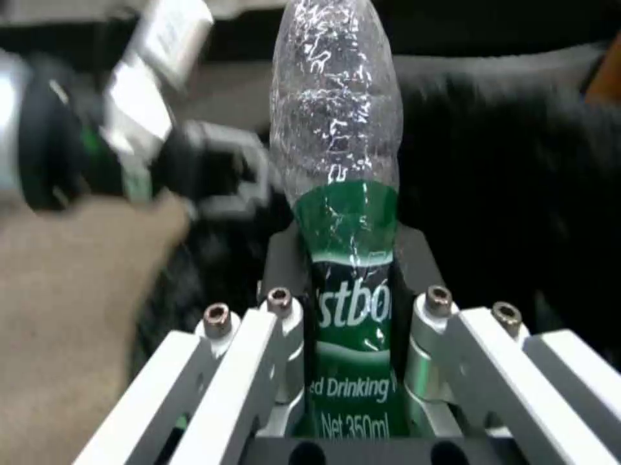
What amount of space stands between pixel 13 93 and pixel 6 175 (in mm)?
33

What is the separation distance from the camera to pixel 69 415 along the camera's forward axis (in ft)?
1.424

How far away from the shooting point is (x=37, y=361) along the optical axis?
471 mm

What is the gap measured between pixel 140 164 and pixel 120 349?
40.2 cm

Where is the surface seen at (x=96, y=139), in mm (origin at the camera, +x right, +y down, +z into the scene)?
(-122, -40, 176)

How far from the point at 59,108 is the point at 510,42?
3.122 feet

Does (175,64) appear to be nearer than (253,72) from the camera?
Yes

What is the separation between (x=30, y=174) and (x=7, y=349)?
0.470 meters

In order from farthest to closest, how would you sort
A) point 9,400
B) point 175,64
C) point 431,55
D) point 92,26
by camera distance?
point 431,55 → point 92,26 → point 9,400 → point 175,64

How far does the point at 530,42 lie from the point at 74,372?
1126 millimetres

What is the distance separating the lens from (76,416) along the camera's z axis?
43.4 centimetres

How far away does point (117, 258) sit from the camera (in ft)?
1.922

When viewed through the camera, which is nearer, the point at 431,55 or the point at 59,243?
the point at 59,243

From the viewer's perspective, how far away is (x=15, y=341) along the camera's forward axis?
48.6 centimetres

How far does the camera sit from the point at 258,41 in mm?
621

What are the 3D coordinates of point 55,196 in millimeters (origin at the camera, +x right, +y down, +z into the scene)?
(-147, -16, 179)

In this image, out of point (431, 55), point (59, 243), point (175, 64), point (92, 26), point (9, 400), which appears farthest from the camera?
point (431, 55)

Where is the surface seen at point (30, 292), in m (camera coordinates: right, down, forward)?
(-0.481, 0.077, 0.533)

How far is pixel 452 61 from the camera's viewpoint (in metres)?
0.759

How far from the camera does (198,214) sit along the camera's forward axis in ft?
0.632

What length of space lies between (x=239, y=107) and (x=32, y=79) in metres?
0.591

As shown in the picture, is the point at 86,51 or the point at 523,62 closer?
the point at 86,51

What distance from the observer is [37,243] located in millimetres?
591
